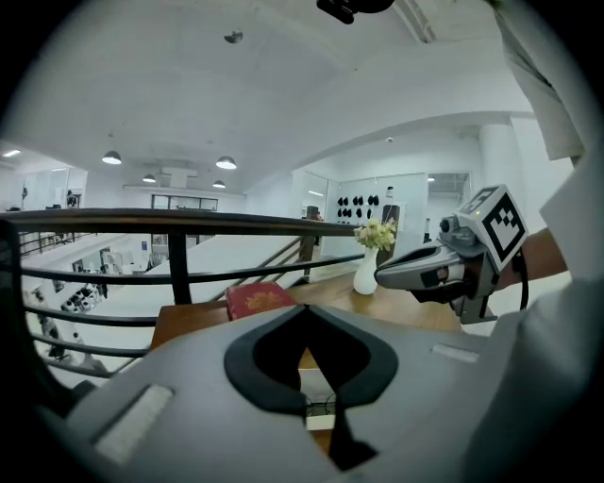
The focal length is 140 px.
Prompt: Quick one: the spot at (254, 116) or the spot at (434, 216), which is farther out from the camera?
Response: the spot at (434, 216)

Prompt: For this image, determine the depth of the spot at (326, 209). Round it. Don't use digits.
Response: four hundred eleven centimetres

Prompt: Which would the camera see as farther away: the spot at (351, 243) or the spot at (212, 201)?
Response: the spot at (212, 201)

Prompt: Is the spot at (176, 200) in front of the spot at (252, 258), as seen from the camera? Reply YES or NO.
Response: NO

